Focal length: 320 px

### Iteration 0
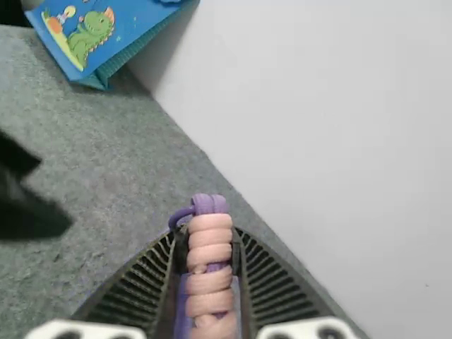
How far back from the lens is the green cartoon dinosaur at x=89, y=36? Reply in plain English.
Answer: Estimated at 22.8 in.
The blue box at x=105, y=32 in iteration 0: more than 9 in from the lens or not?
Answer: yes

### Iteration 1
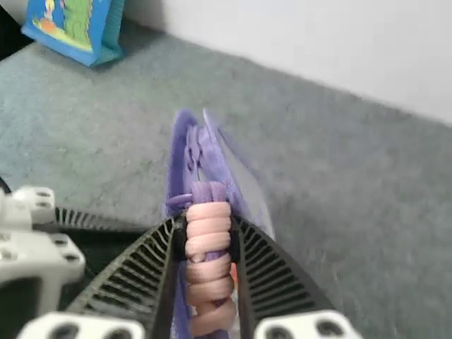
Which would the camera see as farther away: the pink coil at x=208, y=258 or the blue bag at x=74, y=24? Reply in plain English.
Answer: That's the blue bag.
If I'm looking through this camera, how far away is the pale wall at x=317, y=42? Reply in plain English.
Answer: Depth: 18.6 in.
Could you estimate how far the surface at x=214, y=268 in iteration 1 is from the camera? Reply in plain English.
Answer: That's 4.6 in.
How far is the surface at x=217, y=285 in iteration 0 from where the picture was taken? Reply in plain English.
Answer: Close to 4.2 in.
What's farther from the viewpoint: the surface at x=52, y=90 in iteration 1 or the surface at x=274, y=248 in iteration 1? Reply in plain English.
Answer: The surface at x=52, y=90 in iteration 1 is the farther one.
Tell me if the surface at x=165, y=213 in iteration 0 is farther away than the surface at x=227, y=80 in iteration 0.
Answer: no
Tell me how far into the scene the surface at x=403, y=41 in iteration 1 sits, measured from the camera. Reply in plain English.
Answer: I'd say 16.2 in.
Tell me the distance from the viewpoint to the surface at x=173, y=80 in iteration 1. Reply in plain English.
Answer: 22.4 in, roughly.
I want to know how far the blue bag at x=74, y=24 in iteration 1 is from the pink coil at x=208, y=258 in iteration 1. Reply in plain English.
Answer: roughly 24.5 in
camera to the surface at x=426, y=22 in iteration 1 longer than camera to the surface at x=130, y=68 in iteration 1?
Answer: no
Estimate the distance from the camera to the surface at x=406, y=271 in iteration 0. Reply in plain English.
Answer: 18.8 in, roughly.
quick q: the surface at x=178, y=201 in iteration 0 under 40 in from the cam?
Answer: yes
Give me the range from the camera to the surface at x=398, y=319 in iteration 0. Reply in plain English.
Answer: It's about 19.6 in away.
